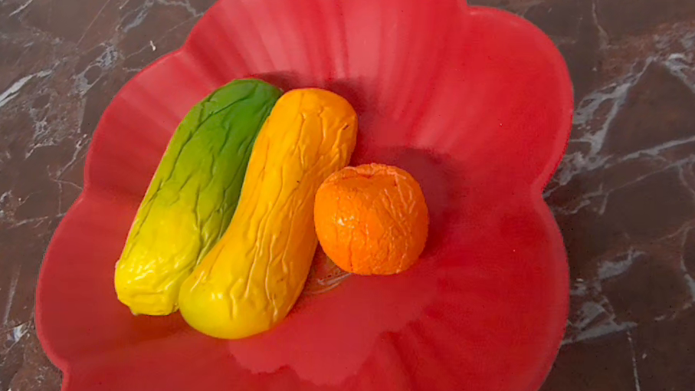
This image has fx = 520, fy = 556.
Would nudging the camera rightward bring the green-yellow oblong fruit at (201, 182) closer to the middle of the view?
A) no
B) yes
A
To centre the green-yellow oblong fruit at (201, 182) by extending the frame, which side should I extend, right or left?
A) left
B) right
A
